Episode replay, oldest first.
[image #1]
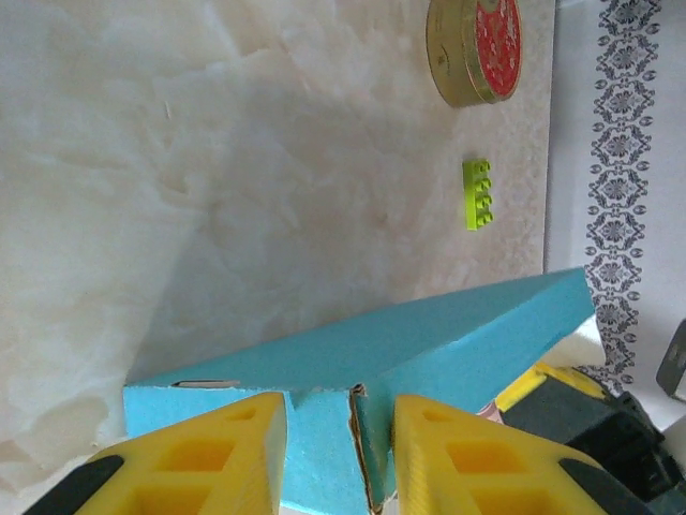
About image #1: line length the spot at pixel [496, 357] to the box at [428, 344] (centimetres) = 3
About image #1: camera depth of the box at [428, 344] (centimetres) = 12
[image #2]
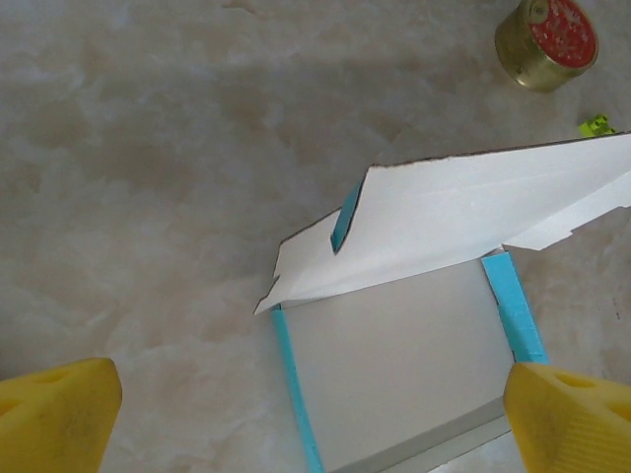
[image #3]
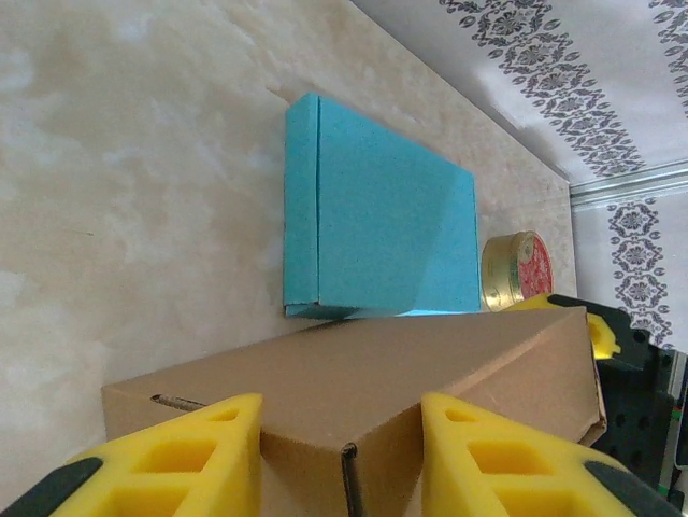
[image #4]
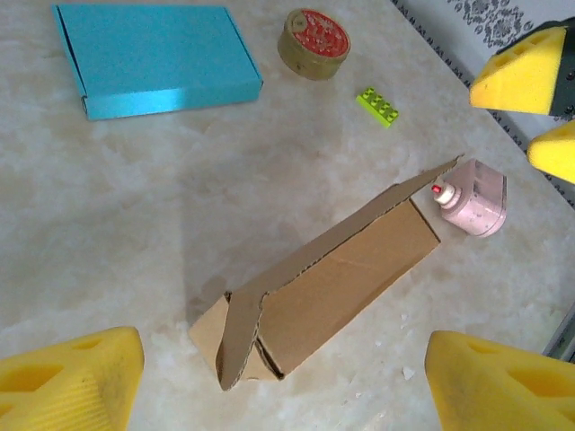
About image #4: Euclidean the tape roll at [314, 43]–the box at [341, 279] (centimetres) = 38
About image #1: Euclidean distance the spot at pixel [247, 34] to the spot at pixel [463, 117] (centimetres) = 24
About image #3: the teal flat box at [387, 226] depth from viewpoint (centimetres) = 29
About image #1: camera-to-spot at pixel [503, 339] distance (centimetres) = 14
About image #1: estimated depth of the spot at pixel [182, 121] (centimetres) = 18
